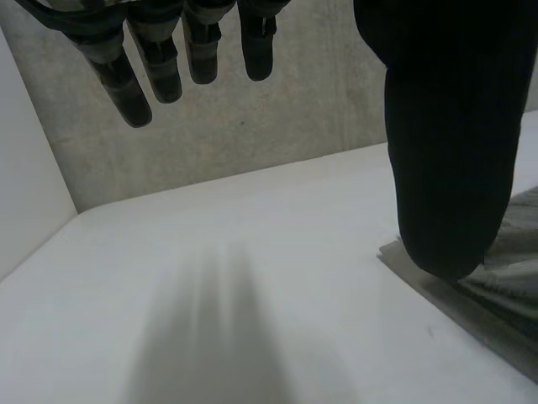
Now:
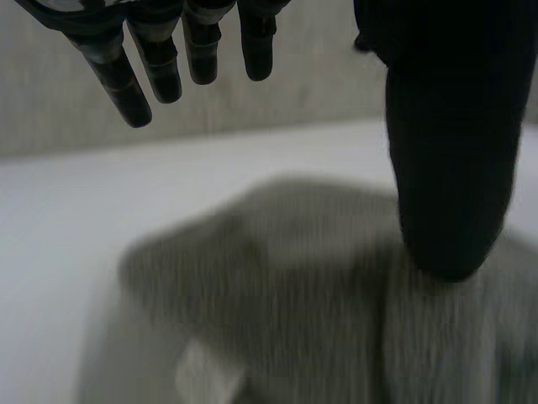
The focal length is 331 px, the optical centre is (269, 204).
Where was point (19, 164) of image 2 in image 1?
[188, 188]
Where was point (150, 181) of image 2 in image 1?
[311, 193]
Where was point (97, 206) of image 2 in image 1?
[275, 218]
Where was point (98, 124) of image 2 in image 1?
[248, 147]
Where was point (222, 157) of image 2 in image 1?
[370, 166]
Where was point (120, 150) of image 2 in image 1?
[267, 168]
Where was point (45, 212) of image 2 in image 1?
[231, 226]
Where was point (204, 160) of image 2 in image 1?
[354, 170]
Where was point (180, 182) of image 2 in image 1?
[341, 192]
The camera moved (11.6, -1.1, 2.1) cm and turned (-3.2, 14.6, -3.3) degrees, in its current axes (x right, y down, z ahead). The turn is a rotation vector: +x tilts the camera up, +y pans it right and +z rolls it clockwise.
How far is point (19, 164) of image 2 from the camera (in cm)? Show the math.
In image 1: (188, 188)
Lens distortion: small
Without the rotation = (188, 188) rotated by (3.2, -14.6, 3.3) degrees = (92, 159)
Parallax in x = 92 − 19 = 73 px
Pixels from centre = 92 − 269 = -177 px
Depth = (focal length × move right − pixels from centre × move ahead) ÷ parallax = (331 × 11.6 − (-177) × 2.1) ÷ 73 = (3839.6 − (-371.7)) ÷ 73 = 4211.3 ÷ 73 = 57.7 cm
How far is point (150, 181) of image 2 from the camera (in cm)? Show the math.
In image 1: (311, 193)
Lens distortion: small
Without the rotation = (311, 193) rotated by (3.2, -14.6, 3.3) degrees = (227, 174)
Parallax in x = 227 − 150 = 77 px
Pixels from centre = 227 − 269 = -42 px
Depth = (focal length × move right − pixels from centre × move ahead) ÷ parallax = (331 × 11.6 − (-42) × 2.1) ÷ 77 = (3839.6 − (-88.2)) ÷ 77 = 3927.8 ÷ 77 = 51.0 cm
